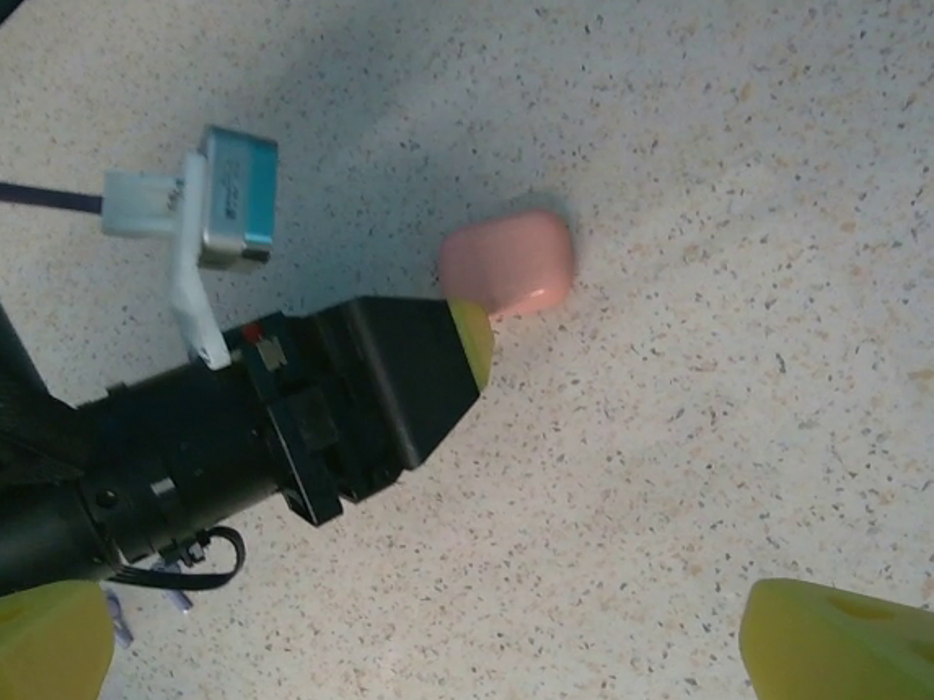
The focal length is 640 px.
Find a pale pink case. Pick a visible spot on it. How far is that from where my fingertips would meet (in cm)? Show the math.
Where the fingertips would meet: at (424, 612), depth ≈ 9.3 cm
Pale pink case: at (512, 263), depth ≈ 27.4 cm
Forward = object depth - fingertip depth = 27.4 - 9.3 = 18.1 cm
Right of the fingertips ≈ 4.1 cm
Down from the fingertips ≈ -8.2 cm
Total distance = √(forward² + right² + down²) = √(18.1² + 4.1² + (-8.2)²) = 20.3 cm
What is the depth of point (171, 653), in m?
0.363
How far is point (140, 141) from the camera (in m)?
0.397
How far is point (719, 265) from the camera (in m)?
0.260
